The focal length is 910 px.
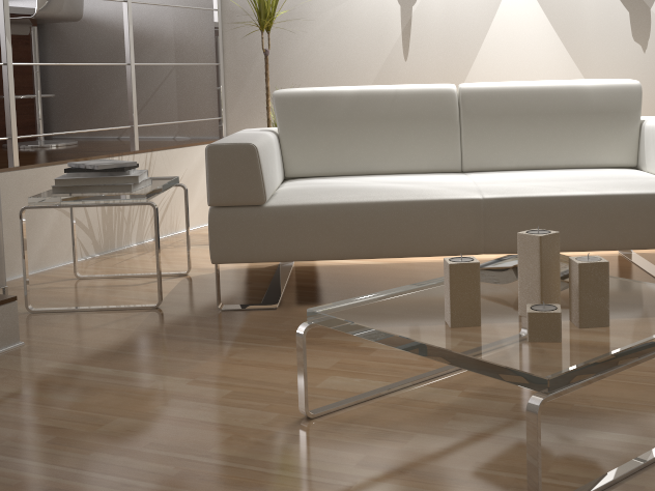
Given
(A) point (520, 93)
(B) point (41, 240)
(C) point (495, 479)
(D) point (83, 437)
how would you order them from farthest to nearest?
(B) point (41, 240)
(A) point (520, 93)
(D) point (83, 437)
(C) point (495, 479)

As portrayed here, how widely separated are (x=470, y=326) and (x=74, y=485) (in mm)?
839

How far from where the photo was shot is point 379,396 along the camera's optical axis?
7.40 feet

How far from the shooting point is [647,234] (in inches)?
114

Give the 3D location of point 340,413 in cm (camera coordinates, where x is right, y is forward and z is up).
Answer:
(3, 215, -39)

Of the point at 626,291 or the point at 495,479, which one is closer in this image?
the point at 495,479

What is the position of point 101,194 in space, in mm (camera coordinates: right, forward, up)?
(-774, 3175, 180)

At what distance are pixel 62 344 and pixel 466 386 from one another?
1267mm

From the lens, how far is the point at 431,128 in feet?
11.4

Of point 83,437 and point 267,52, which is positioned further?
point 267,52

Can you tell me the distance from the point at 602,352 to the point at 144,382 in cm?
125

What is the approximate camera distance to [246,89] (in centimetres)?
501

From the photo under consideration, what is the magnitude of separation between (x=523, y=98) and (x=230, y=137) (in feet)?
3.82

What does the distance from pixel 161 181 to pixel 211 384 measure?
1293 millimetres

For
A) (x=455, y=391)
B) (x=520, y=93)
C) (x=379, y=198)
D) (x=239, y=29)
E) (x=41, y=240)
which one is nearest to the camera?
(x=455, y=391)

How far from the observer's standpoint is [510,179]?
3.14 m

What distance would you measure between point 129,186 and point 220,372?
0.98 meters

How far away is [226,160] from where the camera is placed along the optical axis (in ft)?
9.52

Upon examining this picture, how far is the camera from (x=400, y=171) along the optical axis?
138 inches

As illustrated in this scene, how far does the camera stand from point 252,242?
295 cm

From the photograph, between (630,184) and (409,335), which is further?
(630,184)

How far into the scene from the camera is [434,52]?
446 cm

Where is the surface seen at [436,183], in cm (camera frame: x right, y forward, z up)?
(38, 311, 21)
